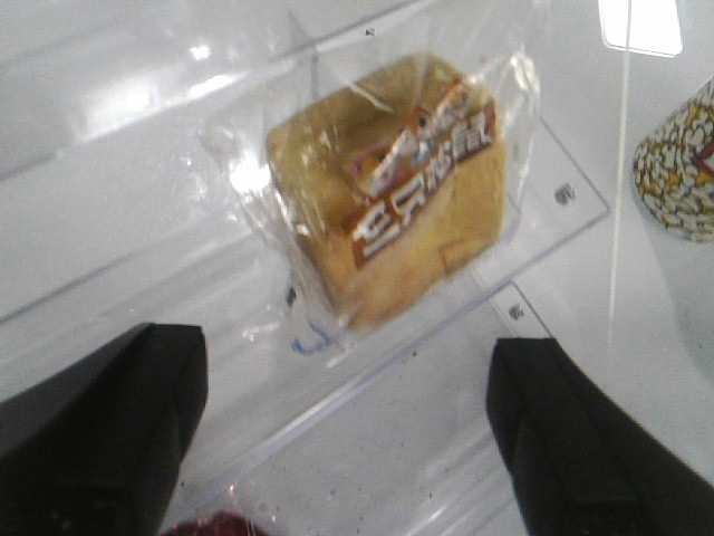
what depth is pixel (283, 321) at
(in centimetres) ~30.7 centimetres
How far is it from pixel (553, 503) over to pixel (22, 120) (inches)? ~13.5 inches
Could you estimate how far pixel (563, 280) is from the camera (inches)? ~13.7 inches
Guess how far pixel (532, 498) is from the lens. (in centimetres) ~8.2 centimetres
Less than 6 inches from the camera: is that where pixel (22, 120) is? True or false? false
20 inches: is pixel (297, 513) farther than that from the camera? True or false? false
